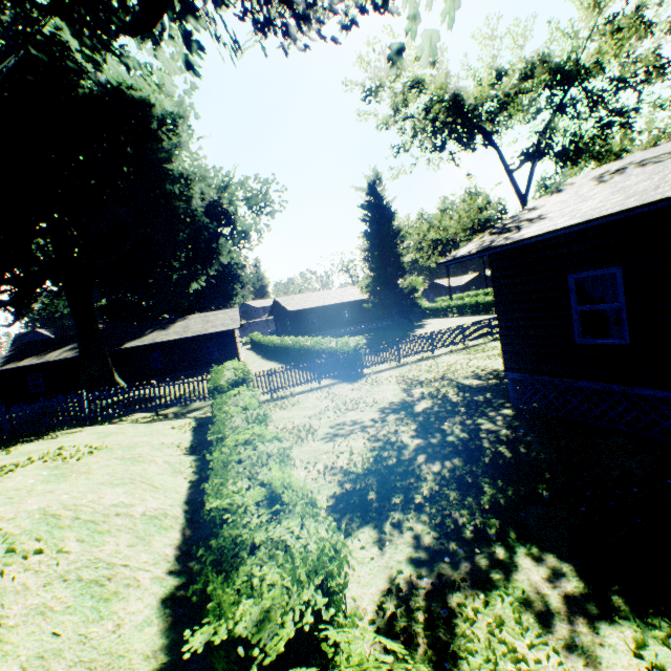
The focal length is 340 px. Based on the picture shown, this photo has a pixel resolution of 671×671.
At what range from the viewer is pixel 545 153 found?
61.7 ft

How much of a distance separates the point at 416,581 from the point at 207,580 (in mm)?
2984

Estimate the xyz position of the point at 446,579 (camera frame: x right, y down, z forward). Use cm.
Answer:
(142, 313, 431)

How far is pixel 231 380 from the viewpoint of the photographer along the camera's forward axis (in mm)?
10695

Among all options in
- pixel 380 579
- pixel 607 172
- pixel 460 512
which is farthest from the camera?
pixel 607 172

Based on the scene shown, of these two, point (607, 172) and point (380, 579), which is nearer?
point (380, 579)

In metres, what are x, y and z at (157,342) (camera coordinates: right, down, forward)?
(-16.49, 0.63, 31.14)

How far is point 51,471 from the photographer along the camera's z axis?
23.5ft

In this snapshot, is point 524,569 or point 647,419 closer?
point 524,569

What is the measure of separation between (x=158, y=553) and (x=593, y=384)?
9.19 meters

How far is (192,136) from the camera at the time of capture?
23.2 meters

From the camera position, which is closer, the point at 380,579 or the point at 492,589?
the point at 492,589

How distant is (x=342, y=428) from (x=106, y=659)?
7.27 meters

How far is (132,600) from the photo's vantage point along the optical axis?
4516 mm

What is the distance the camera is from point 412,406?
11414mm

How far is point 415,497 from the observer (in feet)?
20.3

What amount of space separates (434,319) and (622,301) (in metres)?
41.0

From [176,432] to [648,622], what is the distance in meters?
11.5

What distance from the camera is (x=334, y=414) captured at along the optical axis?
12.0 metres

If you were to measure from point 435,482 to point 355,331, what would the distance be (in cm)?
4031

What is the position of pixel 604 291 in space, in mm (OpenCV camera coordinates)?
(9137, -1478, 11398)

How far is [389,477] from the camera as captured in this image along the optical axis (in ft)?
23.2

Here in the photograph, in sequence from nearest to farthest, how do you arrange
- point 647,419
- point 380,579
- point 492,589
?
point 492,589 → point 380,579 → point 647,419
